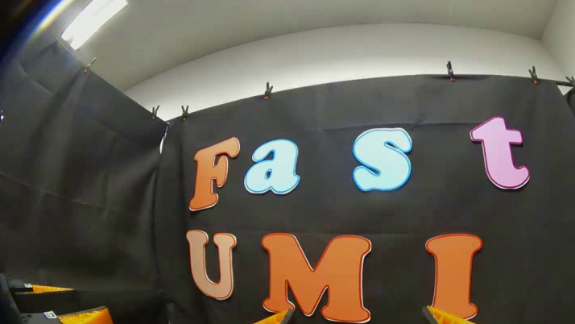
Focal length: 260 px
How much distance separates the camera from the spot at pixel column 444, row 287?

19.7 inches.

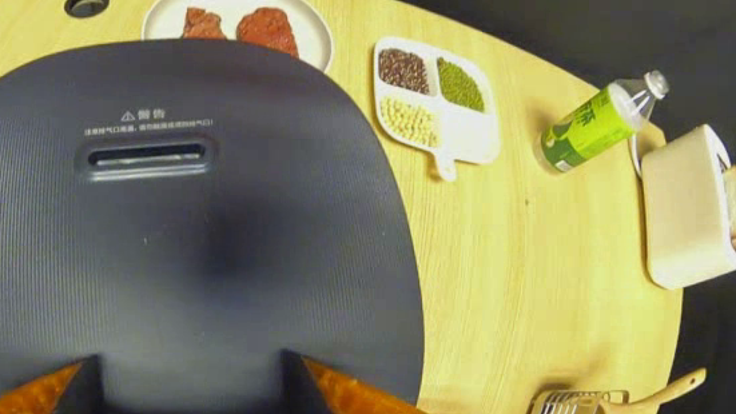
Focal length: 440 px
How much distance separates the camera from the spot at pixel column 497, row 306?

16.4 inches.

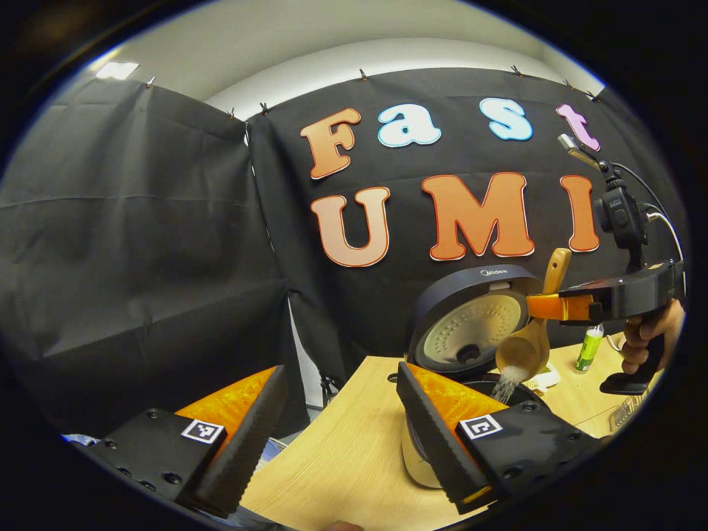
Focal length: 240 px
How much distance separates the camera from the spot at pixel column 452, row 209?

27.7 inches.

